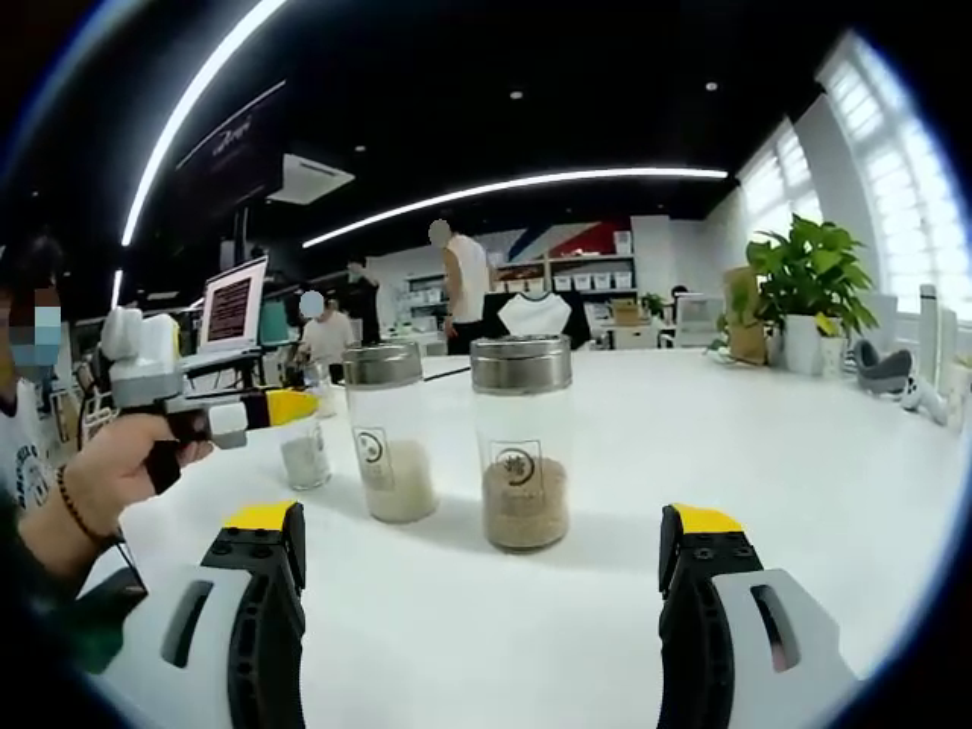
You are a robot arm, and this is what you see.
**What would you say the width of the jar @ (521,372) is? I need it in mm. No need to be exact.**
~48 millimeters.

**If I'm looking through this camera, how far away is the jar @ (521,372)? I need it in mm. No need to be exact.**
~145 millimeters.

